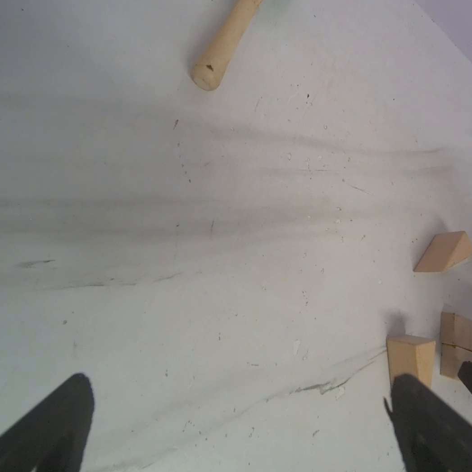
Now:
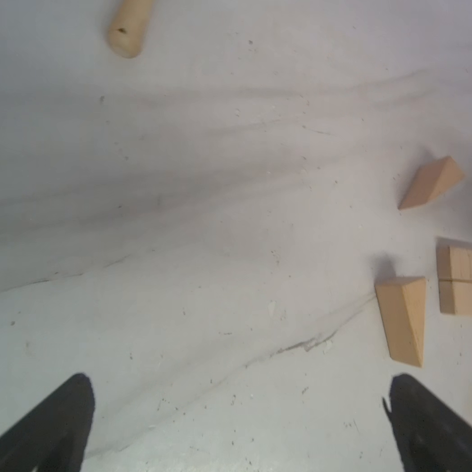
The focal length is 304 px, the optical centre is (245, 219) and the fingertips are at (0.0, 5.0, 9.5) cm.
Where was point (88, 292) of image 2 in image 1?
[137, 303]
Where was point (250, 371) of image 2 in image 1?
[269, 406]
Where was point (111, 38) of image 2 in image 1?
[196, 71]
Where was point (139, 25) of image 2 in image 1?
[223, 65]
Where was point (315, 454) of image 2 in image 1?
out of view
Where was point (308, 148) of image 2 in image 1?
[344, 201]
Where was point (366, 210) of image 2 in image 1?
[386, 267]
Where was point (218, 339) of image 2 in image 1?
[246, 369]
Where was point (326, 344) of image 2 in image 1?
[339, 390]
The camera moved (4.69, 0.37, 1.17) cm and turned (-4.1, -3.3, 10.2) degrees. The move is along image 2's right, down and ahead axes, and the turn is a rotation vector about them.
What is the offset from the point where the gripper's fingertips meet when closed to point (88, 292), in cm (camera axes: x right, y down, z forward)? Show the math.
Same point in image 1: (137, 303)
Lens distortion: small
Without the rotation = (137, 303) rotated by (4.1, 3.3, -10.2) degrees = (172, 294)
Disparity in x = 172 - 88 = 84 px
Pixels from centre = 172 - 245 = -73 px
Depth = (focal length · move right - pixels from centre · move ahead) / disparity = (304 · 4.69 - (-73) · 1.17) / 84 = (1425.76 - (-85.41)) / 84 = 1511.17 / 84 = 18.0 cm
Right of the camera ≈ -9.2 cm
Down from the camera ≈ 4.0 cm
Offset = (right, down, depth) - fingertips = (-9.2, 4.0, 18.0) - (0.0, 5.0, 9.5) = (-9.2, -1.0, 8.5) cm
Between the fingers? no
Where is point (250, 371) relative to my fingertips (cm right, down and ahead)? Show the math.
Same point in image 1: (269, 406)
Lens distortion: small
Without the rotation = (269, 406) rotated by (4.1, 3.3, -10.2) degrees = (315, 370)
Disparity in x = 315 - 250 = 65 px
Pixels from centre = 315 - 245 = 70 px
Depth = (focal length · move right - pixels from centre · move ahead) / disparity = (304 · 4.69 - 70 · 1.17) / 65 = (1425.76 - 81.9) / 65 = 1343.86 / 65 = 20.7 cm
Right of the camera ≈ 0.3 cm
Down from the camera ≈ 9.7 cm
Offset = (right, down, depth) - fingertips = (0.3, 9.7, 20.7) - (0.0, 5.0, 9.5) = (0.3, 4.7, 11.2) cm
Between the fingers? no
